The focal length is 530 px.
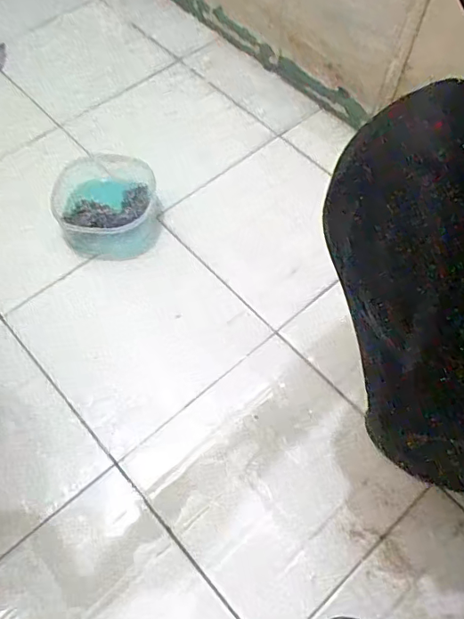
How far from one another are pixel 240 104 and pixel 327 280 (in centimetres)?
37.1

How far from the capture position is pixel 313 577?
0.539 metres

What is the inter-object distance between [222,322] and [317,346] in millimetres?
132

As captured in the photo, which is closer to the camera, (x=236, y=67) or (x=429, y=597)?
(x=429, y=597)

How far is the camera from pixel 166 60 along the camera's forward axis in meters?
0.948

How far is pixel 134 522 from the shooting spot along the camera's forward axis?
56.0cm

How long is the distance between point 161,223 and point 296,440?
0.354m

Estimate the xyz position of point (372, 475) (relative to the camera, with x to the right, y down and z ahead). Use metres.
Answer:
(0.158, 0.186, 0.589)

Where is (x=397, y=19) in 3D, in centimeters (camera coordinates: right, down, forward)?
(25.1, -44.0, 81.1)

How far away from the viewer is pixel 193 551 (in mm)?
553

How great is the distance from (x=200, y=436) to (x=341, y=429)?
0.166 metres

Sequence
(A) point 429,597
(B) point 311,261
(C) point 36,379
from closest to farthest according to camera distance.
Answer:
(A) point 429,597, (C) point 36,379, (B) point 311,261

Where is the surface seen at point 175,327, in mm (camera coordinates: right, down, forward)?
(-76, 24, 704)

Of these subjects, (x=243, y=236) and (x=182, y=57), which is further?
(x=182, y=57)

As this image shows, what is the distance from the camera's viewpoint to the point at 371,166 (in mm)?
356

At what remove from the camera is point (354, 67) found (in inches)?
33.64

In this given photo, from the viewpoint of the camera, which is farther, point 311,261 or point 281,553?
point 311,261

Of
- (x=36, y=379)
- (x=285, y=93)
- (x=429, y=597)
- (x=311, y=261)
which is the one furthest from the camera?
(x=285, y=93)

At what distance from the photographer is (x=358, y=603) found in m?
0.528

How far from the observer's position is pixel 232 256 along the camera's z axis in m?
0.759

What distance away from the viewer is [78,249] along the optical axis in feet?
2.335

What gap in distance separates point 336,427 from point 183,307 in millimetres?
253

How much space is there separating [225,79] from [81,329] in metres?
0.554
